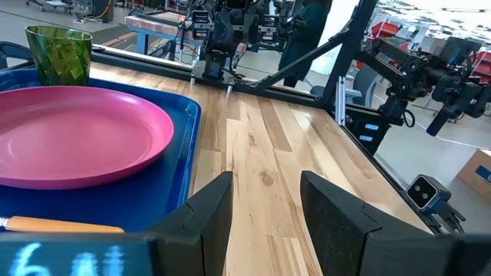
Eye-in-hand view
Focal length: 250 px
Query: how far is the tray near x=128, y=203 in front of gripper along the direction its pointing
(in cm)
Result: 14.4 centimetres
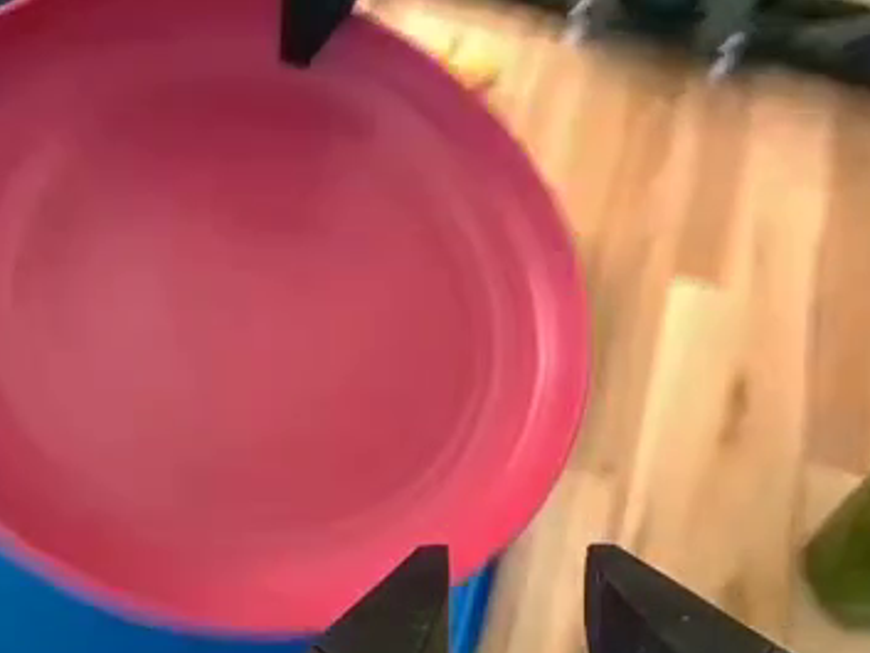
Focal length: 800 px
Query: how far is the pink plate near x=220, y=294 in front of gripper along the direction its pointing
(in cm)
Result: 20.1 centimetres
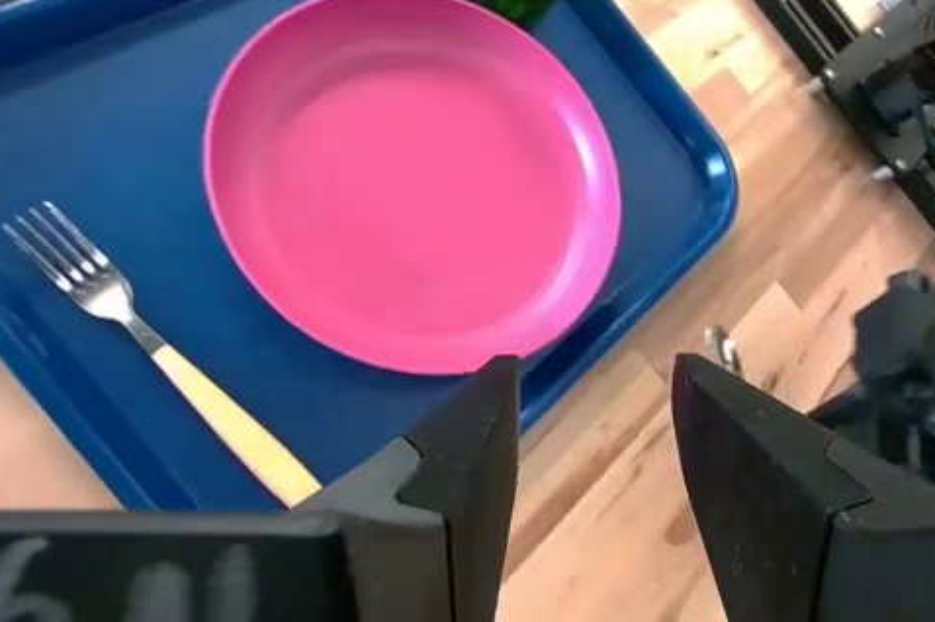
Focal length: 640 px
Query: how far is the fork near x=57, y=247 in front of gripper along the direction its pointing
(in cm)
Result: 21.3 centimetres
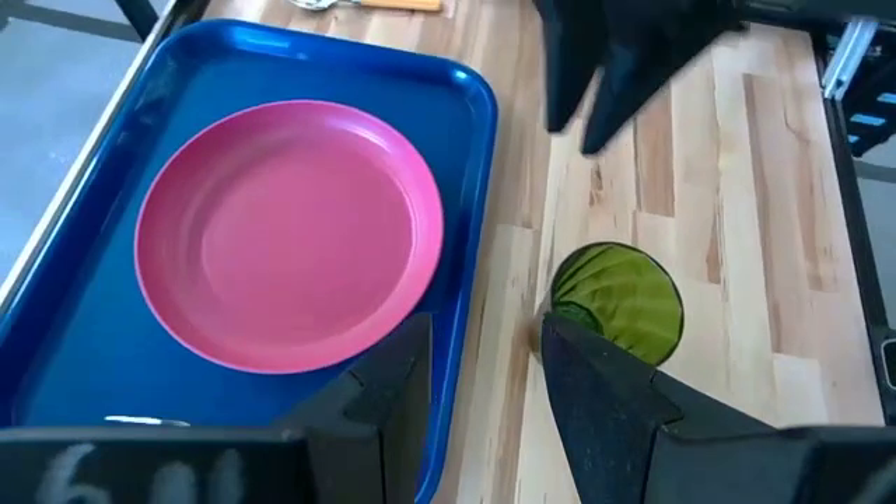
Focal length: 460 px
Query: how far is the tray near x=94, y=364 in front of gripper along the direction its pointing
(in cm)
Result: 21.3 centimetres
